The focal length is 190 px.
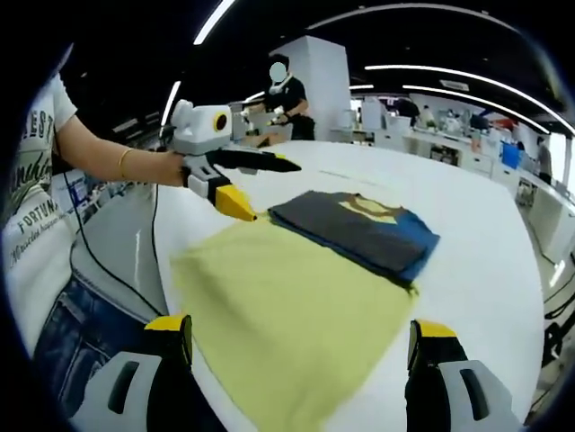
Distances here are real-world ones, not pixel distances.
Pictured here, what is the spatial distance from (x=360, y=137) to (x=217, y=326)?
3274mm

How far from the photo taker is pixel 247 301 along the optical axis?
233mm

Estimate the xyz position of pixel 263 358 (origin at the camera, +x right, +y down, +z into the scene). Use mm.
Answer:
(-35, 135, 165)

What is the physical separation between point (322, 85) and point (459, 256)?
3.134 metres

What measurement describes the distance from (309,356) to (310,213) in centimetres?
28.0

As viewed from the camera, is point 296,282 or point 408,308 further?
point 296,282

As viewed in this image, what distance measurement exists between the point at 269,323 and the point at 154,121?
5848 mm

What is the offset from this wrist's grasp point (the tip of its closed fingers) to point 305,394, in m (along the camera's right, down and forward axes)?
(-0.004, 0.098, 0.001)

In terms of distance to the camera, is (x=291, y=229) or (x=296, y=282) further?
(x=291, y=229)

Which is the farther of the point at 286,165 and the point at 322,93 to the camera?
the point at 322,93

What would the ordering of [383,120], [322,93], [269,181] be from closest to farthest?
[269,181] → [383,120] → [322,93]

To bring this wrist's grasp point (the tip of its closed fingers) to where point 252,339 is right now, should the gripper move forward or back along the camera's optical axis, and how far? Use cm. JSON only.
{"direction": "forward", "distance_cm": 5.7}

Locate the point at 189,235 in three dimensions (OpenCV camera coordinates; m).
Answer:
(-0.252, 0.012, 0.395)

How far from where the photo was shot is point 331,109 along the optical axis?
2587mm

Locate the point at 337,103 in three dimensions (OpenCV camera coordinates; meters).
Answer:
(0.666, -2.085, 2.602)

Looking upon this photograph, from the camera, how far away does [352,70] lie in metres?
3.799

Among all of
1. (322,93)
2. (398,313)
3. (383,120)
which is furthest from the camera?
(322,93)

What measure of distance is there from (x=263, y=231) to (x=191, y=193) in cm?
47.2

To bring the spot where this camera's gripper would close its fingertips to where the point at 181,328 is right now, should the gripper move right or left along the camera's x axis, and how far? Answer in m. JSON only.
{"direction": "left", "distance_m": 0.073}

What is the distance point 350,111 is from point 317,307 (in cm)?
291.8

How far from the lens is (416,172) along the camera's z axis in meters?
0.596

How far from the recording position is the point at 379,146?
2.149 metres

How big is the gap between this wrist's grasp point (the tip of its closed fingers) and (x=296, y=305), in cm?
9.9

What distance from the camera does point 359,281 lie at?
237 mm

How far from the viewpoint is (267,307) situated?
8.73 inches

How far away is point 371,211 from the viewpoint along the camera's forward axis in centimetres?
38.3

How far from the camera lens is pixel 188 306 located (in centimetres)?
23.1
